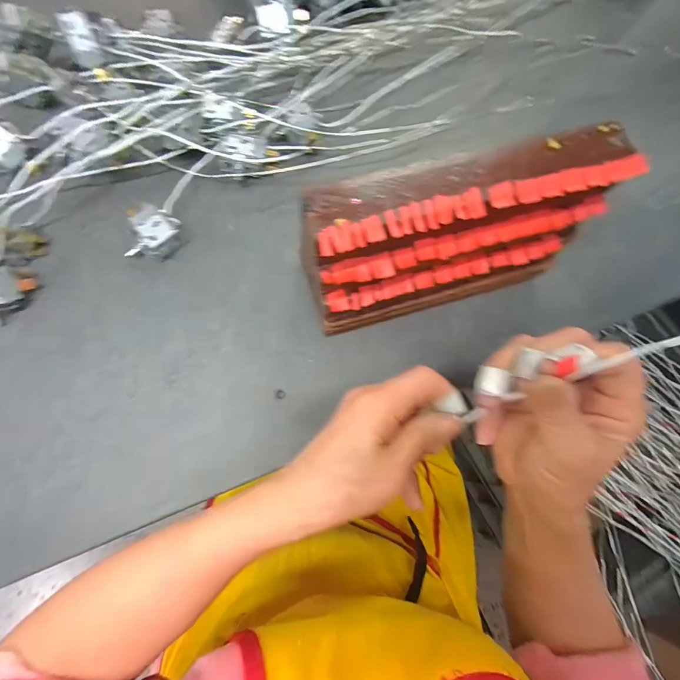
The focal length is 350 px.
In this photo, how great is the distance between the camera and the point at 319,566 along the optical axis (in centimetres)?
34.2

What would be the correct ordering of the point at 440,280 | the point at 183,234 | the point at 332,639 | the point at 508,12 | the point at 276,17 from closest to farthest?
the point at 332,639, the point at 440,280, the point at 183,234, the point at 276,17, the point at 508,12

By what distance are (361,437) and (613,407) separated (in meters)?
0.135

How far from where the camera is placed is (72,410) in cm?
31.6

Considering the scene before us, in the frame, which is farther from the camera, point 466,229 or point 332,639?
point 466,229

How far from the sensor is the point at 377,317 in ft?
1.083

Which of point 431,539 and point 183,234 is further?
point 431,539

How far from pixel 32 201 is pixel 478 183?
406 mm

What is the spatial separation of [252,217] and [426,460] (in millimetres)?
418

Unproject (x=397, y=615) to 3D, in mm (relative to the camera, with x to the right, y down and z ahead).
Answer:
(37, 177, 223)

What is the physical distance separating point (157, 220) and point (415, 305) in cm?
27.2

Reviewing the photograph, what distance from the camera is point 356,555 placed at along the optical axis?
366 millimetres

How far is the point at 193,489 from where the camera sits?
0.307 metres

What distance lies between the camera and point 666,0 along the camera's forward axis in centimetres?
62.2

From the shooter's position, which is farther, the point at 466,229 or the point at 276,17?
the point at 276,17

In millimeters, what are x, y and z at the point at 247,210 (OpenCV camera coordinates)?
(-101, -142, 377)

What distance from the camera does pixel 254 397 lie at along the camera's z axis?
333 millimetres

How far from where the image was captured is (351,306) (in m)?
0.284

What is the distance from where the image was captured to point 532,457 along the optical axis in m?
0.200

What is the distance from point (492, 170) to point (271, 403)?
263 mm

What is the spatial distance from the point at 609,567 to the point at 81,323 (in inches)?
30.48

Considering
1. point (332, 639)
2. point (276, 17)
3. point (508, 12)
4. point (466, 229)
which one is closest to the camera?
point (332, 639)

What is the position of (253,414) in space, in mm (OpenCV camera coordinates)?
(-82, 71, 328)
